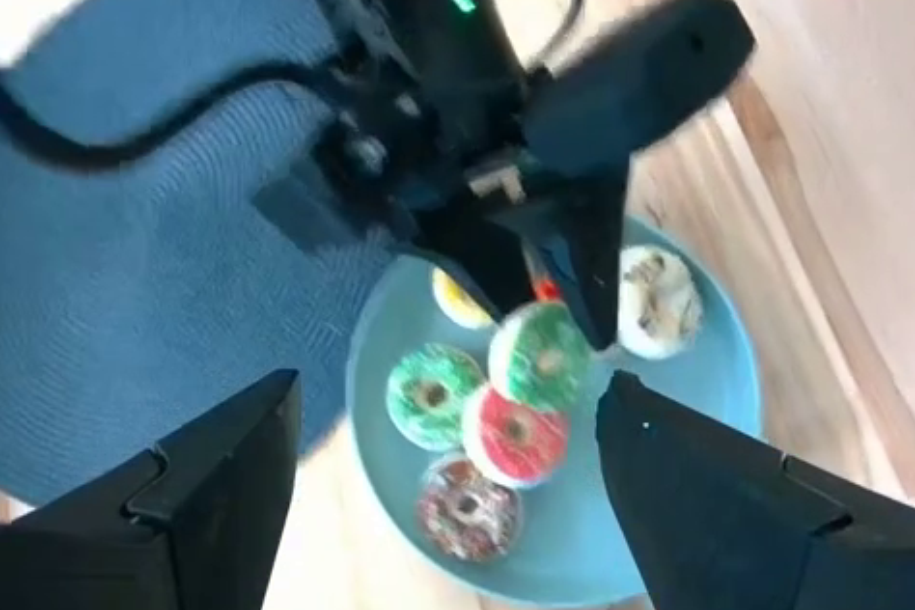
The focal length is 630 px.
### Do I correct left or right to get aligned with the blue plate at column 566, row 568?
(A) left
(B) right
B

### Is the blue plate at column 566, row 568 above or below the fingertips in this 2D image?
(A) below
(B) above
A

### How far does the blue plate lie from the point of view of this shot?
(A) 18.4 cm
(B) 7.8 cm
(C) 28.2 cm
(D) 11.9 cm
C

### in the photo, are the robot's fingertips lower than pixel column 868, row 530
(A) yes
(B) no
B

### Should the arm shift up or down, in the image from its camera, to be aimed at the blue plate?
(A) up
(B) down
B

